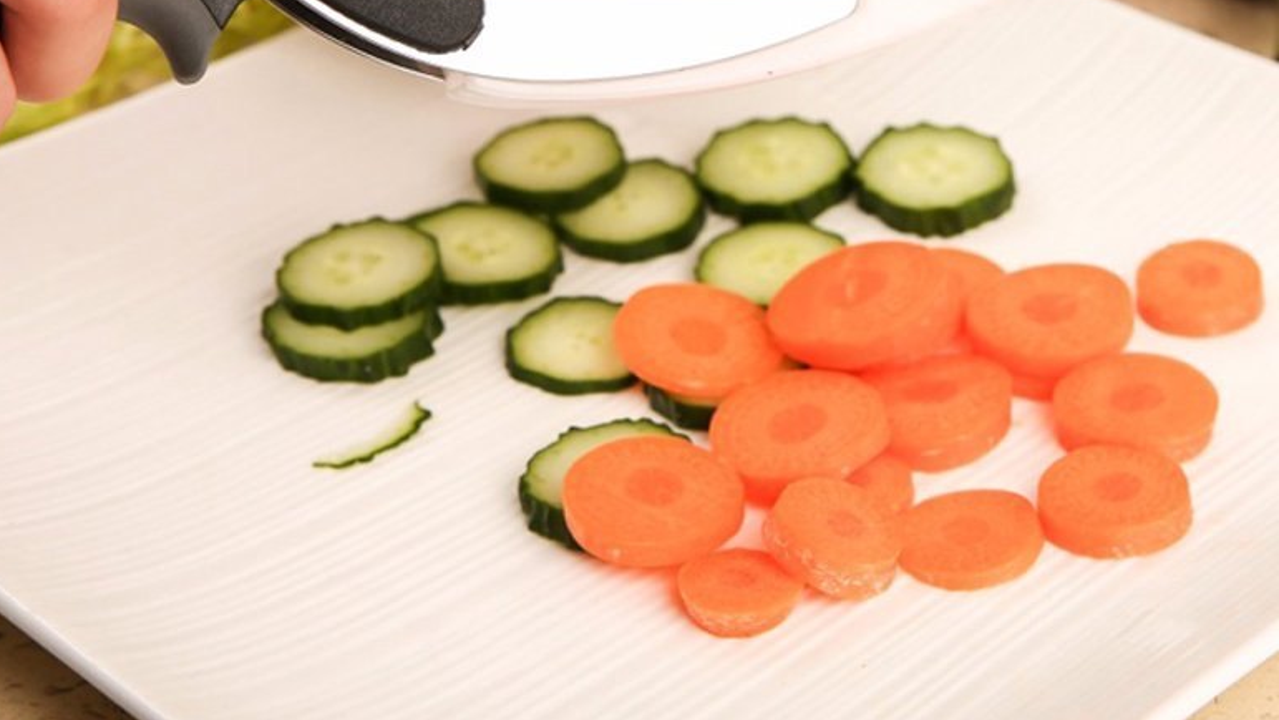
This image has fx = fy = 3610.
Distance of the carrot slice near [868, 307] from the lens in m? 0.640
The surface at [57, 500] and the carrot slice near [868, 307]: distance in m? 0.146
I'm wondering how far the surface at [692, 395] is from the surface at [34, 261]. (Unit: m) 0.132
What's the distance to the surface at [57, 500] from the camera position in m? 0.623
